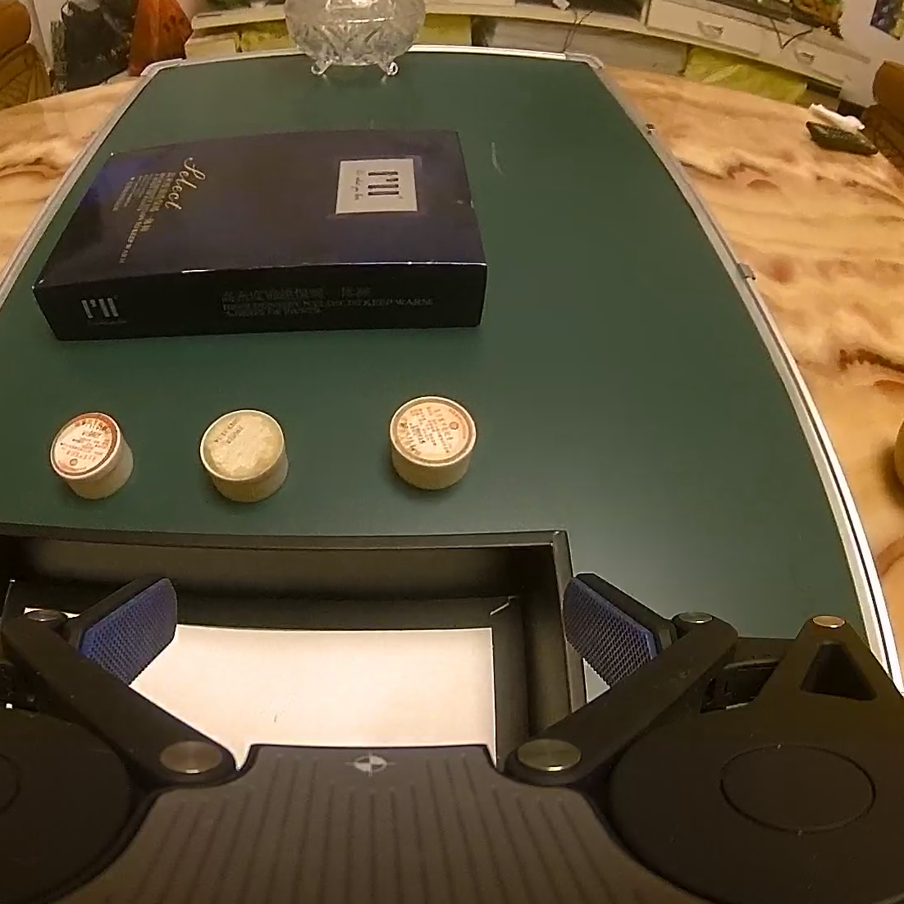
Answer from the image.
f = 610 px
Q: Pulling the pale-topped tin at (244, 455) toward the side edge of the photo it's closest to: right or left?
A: left
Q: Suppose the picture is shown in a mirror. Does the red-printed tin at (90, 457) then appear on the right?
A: yes
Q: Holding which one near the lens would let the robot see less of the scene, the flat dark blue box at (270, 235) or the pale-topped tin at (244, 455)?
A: the flat dark blue box
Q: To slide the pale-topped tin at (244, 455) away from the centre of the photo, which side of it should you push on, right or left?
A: right
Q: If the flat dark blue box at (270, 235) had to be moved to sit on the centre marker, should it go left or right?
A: right
